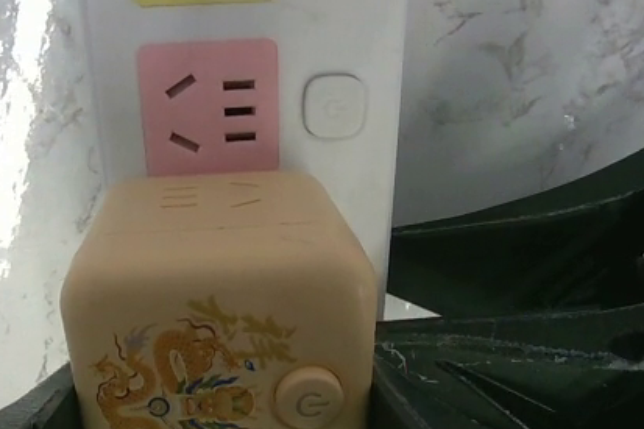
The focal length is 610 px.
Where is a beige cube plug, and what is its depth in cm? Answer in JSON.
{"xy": [219, 294], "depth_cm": 10.3}
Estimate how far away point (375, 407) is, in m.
0.122
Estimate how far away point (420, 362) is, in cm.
15.9
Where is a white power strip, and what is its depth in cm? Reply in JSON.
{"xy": [332, 21], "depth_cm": 14.3}
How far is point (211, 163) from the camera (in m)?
0.153
